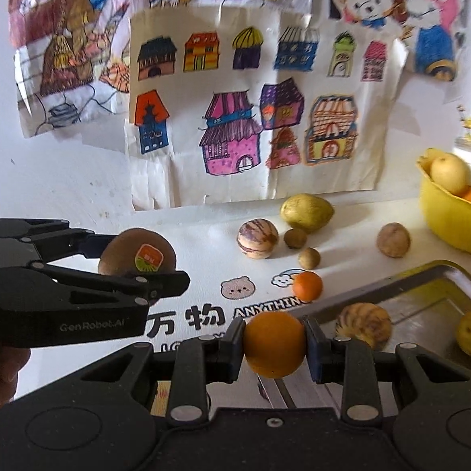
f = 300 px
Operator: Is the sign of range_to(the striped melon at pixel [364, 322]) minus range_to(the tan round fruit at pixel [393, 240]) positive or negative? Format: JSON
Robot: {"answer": "negative"}
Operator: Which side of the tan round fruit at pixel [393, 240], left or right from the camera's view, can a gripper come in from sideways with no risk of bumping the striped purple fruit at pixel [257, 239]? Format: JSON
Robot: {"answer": "right"}
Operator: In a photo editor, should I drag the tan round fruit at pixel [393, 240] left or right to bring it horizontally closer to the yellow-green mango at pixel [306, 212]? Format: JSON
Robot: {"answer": "left"}
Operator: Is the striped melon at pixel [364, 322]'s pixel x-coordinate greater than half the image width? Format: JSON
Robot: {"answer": "yes"}
